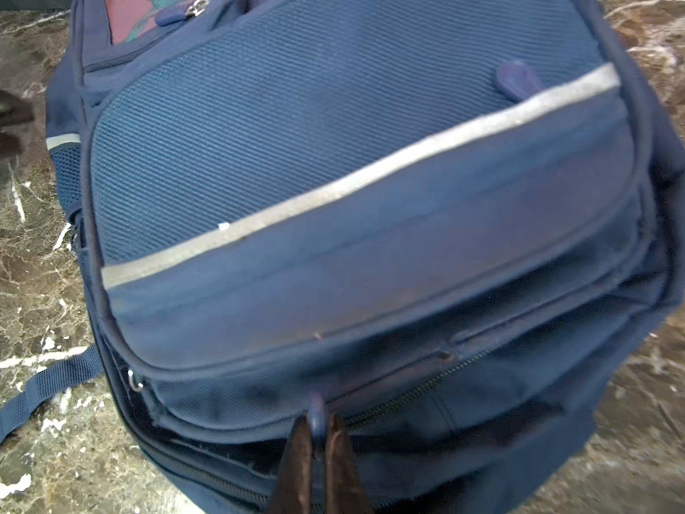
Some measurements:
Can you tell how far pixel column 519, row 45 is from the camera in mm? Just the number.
131
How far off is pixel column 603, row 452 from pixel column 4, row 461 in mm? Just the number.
381
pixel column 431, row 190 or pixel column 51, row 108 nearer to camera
pixel column 431, row 190
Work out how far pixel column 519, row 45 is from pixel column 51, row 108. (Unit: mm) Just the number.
301
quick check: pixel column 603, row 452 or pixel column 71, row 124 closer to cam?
pixel column 603, row 452
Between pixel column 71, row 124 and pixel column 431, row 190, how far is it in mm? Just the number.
248
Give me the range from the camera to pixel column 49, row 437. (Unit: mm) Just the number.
183
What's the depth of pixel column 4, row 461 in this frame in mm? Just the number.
179
